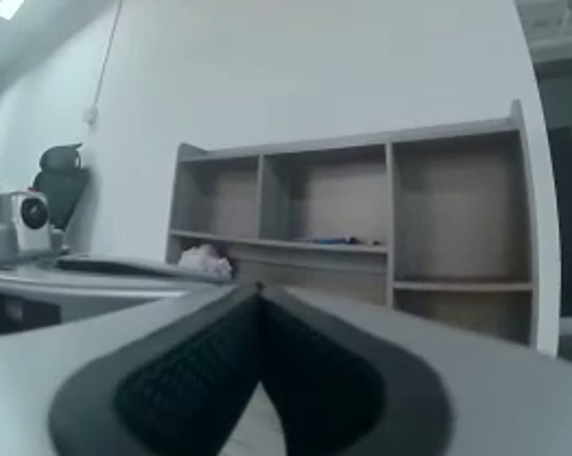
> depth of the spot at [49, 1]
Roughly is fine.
Estimated at 205 cm.
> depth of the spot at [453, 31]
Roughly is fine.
Estimated at 69 cm.
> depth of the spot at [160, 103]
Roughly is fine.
Estimated at 130 cm.
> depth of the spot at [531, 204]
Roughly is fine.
Estimated at 52 cm.
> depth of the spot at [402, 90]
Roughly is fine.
Estimated at 77 cm.
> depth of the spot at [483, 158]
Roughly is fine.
Estimated at 66 cm.
